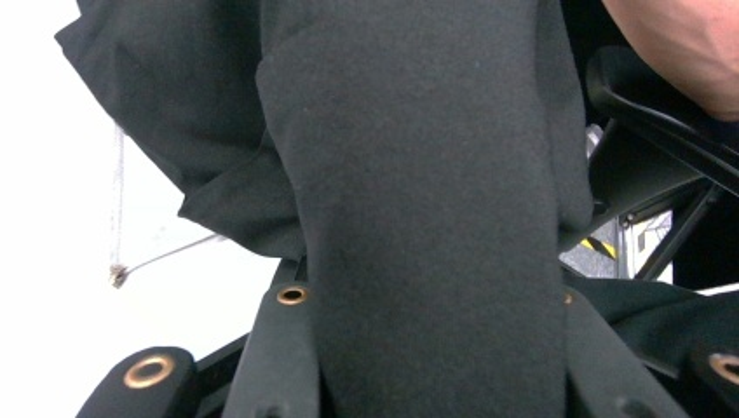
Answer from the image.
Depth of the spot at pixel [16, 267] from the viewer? About 18.9 cm.
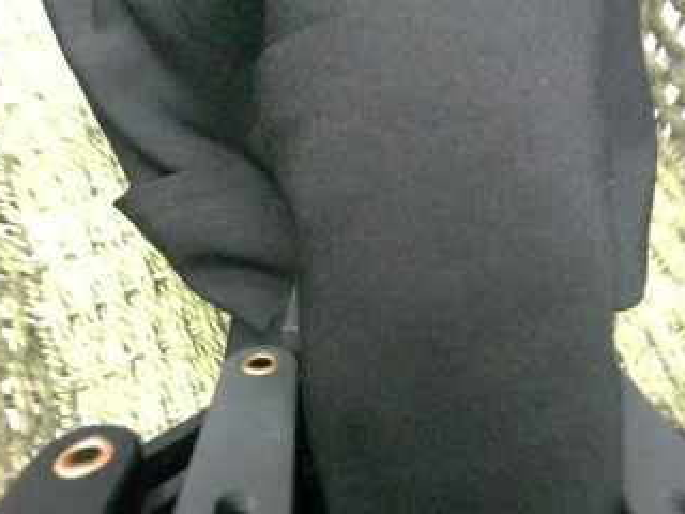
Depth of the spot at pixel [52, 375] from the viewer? About 16.0 cm.
